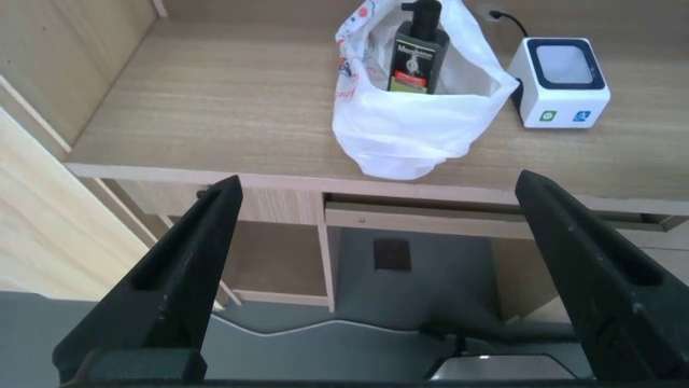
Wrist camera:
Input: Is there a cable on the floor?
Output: Yes, a pale one
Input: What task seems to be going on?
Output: The gripper seems to be handling items at a checkout-style counter, perhaps bagging a purchase.
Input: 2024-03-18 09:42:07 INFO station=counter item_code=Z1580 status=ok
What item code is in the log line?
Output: The item code in the log line is Z1580.
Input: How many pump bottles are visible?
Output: One bottle
Input: I want to know how far the surface at (x=286, y=279) is from the counter at (x=215, y=128). A rough figure will do.
Output: 58 centimeters
